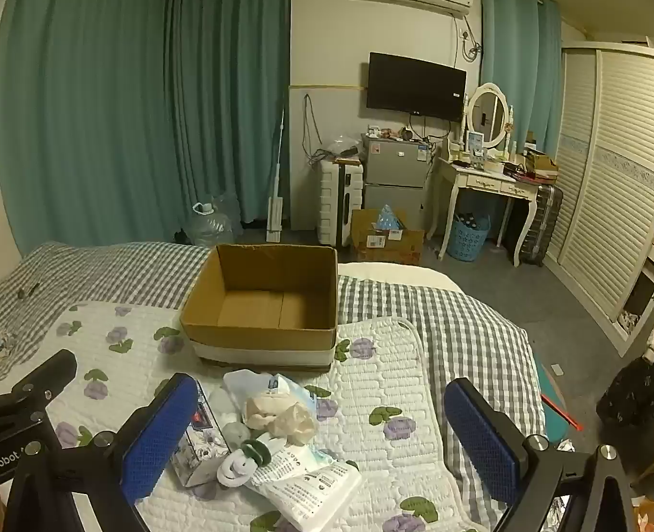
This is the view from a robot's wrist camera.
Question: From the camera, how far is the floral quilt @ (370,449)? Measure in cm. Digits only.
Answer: 33.5

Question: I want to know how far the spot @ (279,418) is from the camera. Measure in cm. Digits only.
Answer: 31.2

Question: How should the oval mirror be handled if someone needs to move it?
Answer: Hold it by its frame with a steady grip and avoid pressing on or knocking the glass.

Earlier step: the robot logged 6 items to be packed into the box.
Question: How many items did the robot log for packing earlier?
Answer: The robot logged 6 items for packing.

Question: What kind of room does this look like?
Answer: It looks like a bedroom, with a large bed in the foreground.

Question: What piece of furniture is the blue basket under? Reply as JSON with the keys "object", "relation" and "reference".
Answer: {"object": "blue basket", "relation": "under", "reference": "dressing table"}

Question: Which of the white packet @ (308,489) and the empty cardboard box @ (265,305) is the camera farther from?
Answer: empty cardboard box

